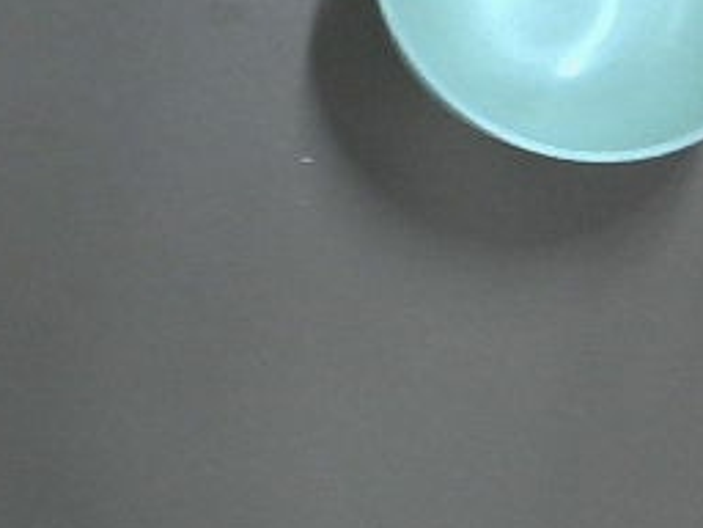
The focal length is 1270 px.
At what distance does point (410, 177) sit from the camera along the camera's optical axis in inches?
16.94

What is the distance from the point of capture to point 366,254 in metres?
0.427

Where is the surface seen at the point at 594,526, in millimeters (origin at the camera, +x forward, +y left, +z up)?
(434, -78, -85)

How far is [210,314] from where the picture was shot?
16.47 inches

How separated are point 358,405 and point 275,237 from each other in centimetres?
6.1

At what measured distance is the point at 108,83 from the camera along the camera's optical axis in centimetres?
41.7

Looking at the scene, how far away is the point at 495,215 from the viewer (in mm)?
434

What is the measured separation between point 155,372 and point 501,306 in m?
0.117

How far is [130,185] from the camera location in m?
0.416

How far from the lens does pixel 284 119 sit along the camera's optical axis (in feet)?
1.393

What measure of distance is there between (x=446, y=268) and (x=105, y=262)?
11.3cm

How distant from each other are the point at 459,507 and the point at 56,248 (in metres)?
0.157

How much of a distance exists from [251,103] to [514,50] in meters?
0.089

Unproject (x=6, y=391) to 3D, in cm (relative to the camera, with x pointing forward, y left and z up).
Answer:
(40.7, 11.2, -4.2)

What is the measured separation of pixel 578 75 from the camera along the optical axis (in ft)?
1.412

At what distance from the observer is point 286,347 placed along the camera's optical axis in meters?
0.421

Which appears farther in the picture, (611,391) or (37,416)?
(611,391)

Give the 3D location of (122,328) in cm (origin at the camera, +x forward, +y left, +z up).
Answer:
(41.4, 7.5, -2.1)

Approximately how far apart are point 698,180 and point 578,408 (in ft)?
0.287
